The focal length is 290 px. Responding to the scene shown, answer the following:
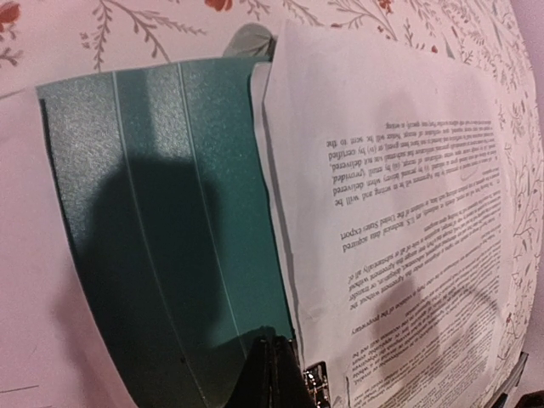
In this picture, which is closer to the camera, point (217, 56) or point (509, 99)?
point (217, 56)

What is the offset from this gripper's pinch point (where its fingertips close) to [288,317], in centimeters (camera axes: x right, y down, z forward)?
(0.7, -1.0, 0.6)

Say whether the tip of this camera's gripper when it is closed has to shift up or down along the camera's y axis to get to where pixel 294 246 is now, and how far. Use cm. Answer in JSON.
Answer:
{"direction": "up", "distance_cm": 3.7}

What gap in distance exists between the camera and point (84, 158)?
0.071 metres

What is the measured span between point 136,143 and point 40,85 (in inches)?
1.48

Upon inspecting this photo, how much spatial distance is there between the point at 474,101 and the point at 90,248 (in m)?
0.241

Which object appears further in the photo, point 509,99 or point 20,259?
point 509,99

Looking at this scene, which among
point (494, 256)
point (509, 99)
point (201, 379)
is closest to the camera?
point (201, 379)

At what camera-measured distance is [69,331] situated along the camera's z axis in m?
0.068

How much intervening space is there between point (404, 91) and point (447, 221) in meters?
0.075

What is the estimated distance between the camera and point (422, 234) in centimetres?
12.8

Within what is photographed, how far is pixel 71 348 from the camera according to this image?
0.221 ft

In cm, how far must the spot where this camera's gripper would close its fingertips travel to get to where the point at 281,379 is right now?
2.7

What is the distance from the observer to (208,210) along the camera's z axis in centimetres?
8.7

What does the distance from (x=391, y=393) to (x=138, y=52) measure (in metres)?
0.195

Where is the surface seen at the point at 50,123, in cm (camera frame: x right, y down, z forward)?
(-6.3, -2.2, 6.6)

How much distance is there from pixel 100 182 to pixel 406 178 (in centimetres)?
12.1

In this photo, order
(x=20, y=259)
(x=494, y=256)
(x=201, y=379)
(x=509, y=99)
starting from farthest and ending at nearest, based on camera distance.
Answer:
(x=509, y=99)
(x=494, y=256)
(x=201, y=379)
(x=20, y=259)

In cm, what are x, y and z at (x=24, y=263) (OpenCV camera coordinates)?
(-7.2, 1.9, 6.2)

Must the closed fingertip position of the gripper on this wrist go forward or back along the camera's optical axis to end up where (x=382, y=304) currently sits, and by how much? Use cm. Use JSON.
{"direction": "forward", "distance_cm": 2.4}

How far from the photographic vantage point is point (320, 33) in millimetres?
106

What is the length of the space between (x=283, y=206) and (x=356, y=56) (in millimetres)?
75

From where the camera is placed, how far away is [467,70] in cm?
16.5

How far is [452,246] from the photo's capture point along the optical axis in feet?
0.471

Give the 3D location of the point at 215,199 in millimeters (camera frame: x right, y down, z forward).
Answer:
(-17, 0, 88)

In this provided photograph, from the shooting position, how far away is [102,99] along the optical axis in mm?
72

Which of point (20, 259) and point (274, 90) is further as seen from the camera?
point (274, 90)
